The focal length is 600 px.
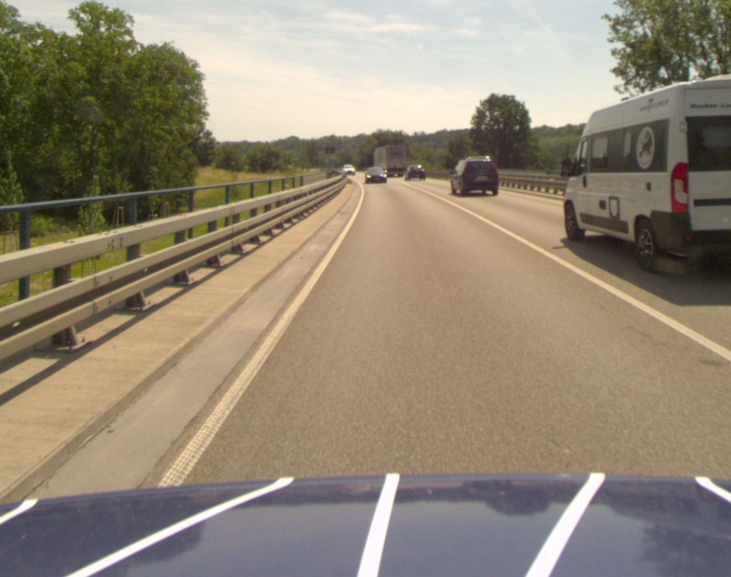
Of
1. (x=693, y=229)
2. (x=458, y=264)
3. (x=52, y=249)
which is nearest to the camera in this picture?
(x=693, y=229)

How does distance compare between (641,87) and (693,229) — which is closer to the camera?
(693,229)

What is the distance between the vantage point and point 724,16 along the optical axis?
3263 cm

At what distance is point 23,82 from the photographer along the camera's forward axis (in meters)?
51.4

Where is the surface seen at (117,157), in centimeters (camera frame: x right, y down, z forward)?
(-2488, -1331, 6083)

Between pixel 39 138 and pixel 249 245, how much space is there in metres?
51.2

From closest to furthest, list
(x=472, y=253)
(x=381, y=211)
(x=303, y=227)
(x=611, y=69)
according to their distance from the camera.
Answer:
(x=472, y=253)
(x=303, y=227)
(x=381, y=211)
(x=611, y=69)

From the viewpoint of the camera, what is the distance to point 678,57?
41235mm

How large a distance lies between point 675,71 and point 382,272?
38095 mm

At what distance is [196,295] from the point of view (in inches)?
304

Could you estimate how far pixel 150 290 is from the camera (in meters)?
6.02

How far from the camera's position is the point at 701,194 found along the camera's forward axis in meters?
6.19

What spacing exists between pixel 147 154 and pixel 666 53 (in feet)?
162

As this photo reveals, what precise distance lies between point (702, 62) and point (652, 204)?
40.8 meters

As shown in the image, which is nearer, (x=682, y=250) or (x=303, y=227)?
(x=682, y=250)

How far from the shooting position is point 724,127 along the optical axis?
563cm

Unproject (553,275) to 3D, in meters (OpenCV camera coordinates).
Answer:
(2.76, -0.21, 8.78)

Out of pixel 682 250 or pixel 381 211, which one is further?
pixel 381 211

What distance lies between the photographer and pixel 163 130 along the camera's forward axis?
55.9 meters

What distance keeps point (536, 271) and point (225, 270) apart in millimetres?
4681

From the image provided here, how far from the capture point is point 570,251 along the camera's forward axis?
10.9 m

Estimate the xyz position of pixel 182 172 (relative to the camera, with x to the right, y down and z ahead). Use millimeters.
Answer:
(-19145, -12398, 63793)

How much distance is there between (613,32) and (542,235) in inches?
1319
